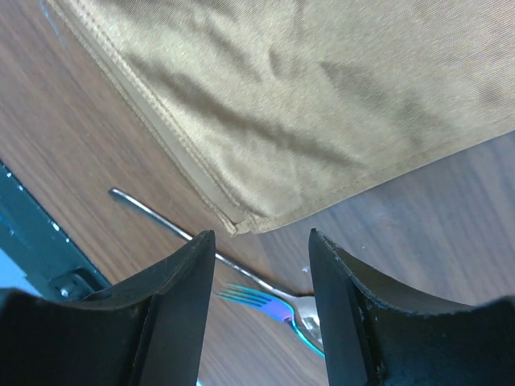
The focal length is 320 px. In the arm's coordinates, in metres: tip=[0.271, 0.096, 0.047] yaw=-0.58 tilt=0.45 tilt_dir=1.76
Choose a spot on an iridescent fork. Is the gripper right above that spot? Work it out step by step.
Iridescent fork: at (265, 301)
Going straight down, the gripper lands at: (283, 194)
Gap right in the image ≈ -0.009 m
Gap up in the image ≈ -0.093 m
Image right, in the arm's axes = (cos(yaw), sin(yaw)) = (cos(-0.58), sin(-0.58)) = (0.836, -0.548)
Image up, in the arm's axes = (-sin(yaw), cos(yaw)) = (0.548, 0.836)
Move = gap right · image right + gap up · image up = -0.009 · (0.836, -0.548) + (-0.093) · (0.548, 0.836) = (-0.058, -0.073) m
Target = tip + move = (0.271, 0.096) + (-0.058, -0.073) = (0.213, 0.023) m
Distance to move = √((-0.058)² + (-0.073)²) = 0.093 m
Lined up (within 0.02 m)? 0.093 ≥ 0.02, so no
